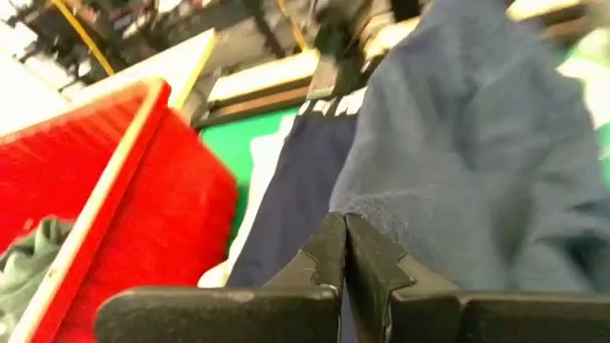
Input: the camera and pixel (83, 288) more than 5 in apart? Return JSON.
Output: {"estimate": true}
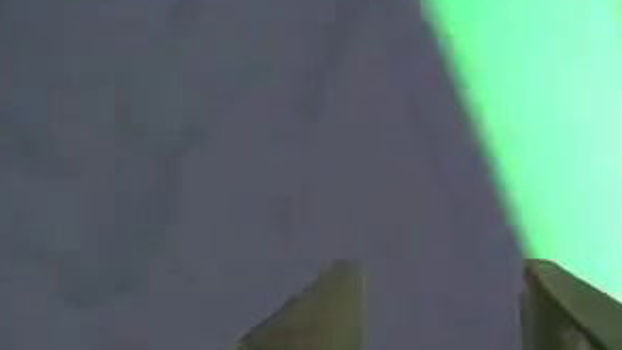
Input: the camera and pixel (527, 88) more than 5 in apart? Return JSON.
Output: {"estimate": true}
